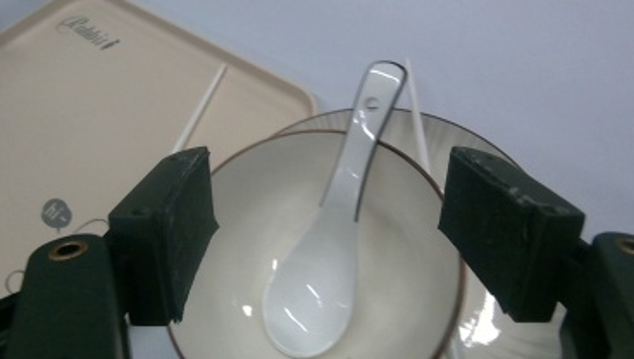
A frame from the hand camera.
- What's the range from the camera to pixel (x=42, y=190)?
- 27.1 centimetres
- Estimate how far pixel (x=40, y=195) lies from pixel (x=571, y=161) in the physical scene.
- 35.7 centimetres
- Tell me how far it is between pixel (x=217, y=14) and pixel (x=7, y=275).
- 28.0 centimetres
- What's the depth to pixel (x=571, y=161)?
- 22.4 centimetres
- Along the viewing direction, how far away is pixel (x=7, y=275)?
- 23.4 centimetres
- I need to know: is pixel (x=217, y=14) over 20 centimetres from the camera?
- yes
